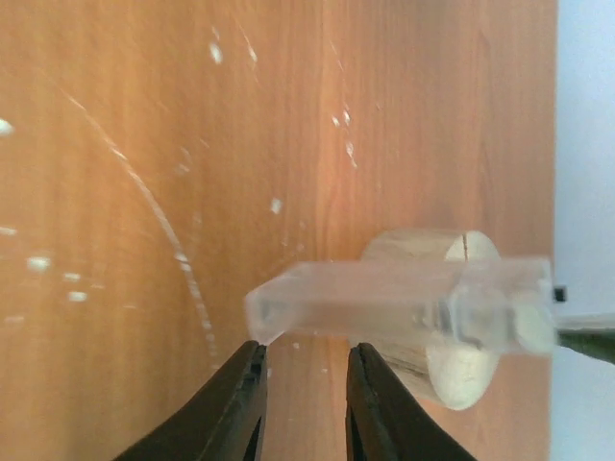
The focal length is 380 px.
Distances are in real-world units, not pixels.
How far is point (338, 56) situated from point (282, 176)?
0.075 m

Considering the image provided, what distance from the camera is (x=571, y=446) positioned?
0.459 meters

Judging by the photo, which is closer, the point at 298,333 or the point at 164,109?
the point at 164,109

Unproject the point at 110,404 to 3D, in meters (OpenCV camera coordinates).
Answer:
(-0.068, 0.061, 0.129)

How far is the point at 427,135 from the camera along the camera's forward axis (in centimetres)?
25.6

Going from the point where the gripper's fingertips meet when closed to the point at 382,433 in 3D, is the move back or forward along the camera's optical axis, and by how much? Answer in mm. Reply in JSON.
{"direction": "back", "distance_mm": 38}

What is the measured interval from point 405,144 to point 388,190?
0.034m

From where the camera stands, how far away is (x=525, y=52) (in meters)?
0.369

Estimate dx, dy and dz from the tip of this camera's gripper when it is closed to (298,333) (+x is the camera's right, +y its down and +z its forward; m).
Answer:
(-0.006, 0.019, 0.089)

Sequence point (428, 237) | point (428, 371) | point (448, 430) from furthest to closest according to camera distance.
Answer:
point (448, 430), point (428, 237), point (428, 371)

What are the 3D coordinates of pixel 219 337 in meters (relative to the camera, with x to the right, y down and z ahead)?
(-0.036, 0.045, 0.156)

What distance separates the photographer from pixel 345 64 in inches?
7.90

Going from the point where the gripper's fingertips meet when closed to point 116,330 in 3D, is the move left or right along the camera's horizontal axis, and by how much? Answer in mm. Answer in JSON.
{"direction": "left", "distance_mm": 68}

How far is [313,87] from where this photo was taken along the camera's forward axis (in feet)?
0.612

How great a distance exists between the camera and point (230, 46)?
0.509 feet

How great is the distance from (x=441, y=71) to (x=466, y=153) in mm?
67

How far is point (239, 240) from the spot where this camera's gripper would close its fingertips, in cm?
7.7

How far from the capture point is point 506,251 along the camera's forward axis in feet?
1.157

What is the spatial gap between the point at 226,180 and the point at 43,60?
0.071 metres

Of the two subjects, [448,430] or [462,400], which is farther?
[448,430]

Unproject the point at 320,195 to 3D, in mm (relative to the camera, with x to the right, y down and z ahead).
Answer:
(7, -17, 192)

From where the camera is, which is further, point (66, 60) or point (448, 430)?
point (448, 430)

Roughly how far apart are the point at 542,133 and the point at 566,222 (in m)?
0.126

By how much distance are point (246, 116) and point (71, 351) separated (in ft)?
0.358

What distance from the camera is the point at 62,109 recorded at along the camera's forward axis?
11.7 cm

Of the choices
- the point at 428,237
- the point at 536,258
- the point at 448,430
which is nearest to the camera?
the point at 428,237

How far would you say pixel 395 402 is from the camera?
0.064 m
